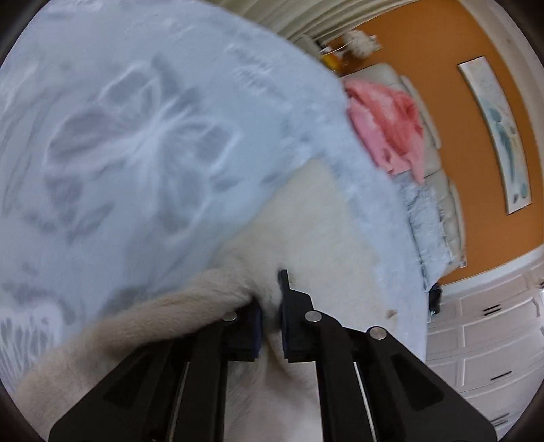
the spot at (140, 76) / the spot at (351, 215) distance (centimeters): 31.1
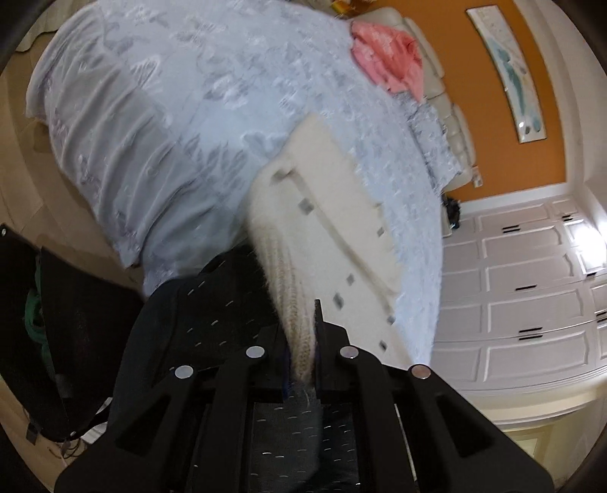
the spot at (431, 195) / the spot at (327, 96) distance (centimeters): 124.3
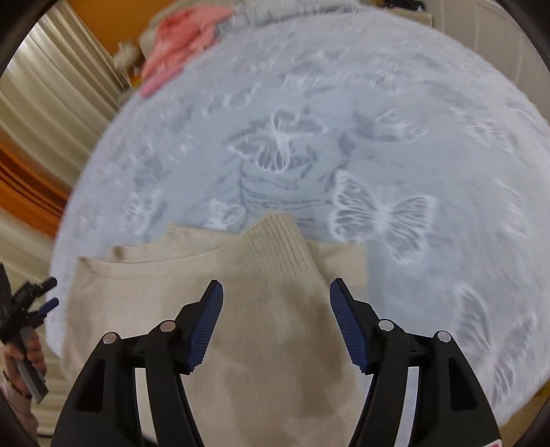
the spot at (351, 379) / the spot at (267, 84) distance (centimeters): 48.3
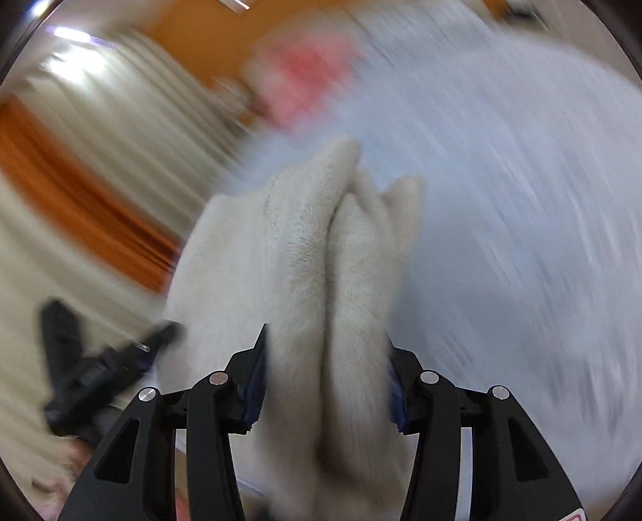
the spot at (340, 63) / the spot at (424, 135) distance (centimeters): 101.6
